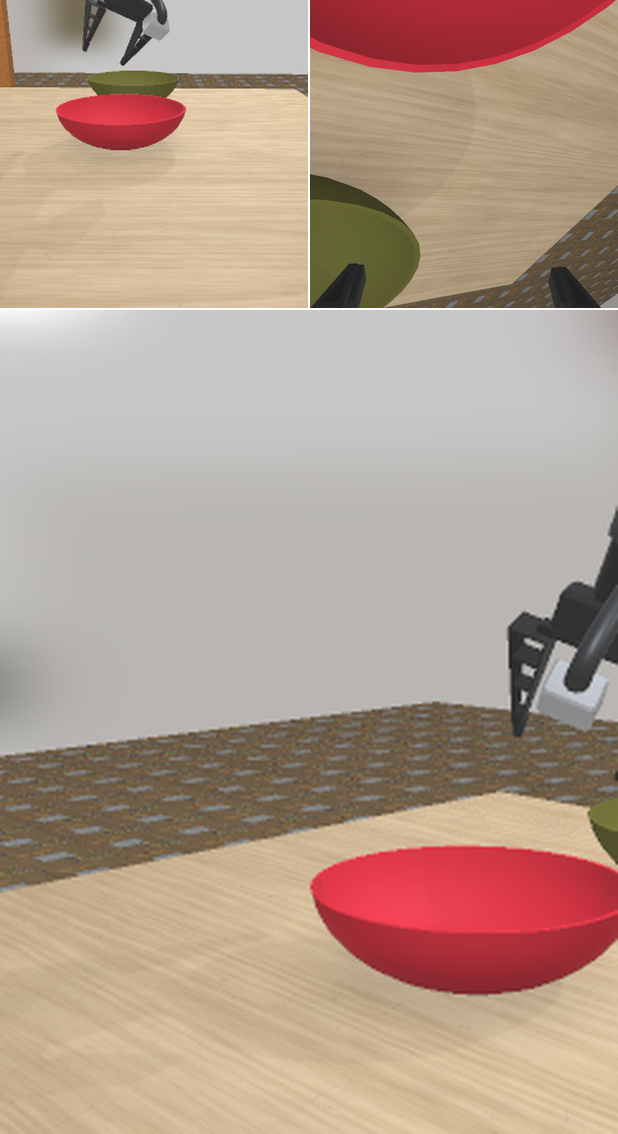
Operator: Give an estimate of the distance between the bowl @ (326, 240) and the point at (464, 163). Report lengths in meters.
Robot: 0.109
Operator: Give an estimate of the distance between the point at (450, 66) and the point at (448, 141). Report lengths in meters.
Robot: 0.107
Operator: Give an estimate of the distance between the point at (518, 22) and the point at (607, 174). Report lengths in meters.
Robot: 0.264
